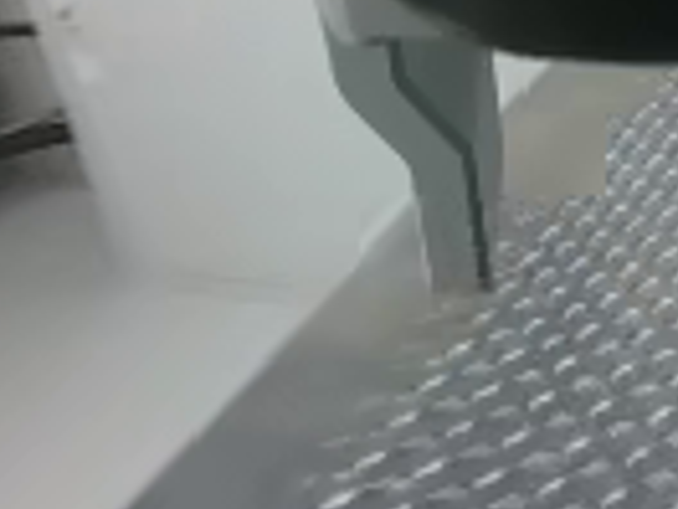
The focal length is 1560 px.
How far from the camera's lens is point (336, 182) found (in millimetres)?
1926

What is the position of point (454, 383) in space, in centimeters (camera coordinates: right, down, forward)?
(3.7, 4.2, 51.6)

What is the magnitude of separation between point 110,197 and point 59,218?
0.433 m

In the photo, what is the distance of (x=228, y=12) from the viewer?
73.22 inches

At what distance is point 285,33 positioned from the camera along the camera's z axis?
1.840 m

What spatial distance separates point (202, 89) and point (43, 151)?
78.6 cm

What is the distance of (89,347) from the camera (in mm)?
2188

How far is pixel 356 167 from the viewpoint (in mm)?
1895

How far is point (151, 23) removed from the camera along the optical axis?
1.925m

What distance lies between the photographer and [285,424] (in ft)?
1.697

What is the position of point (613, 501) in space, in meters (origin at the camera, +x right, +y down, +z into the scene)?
(0.078, 0.072, 0.447)

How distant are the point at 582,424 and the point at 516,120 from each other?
0.230 m

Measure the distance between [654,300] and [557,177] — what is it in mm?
109

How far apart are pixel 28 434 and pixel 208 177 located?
0.381 metres

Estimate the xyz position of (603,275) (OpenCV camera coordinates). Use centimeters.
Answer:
(9.3, 0.8, 55.3)

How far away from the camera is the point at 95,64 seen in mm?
2008

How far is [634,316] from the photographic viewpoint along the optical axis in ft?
1.725
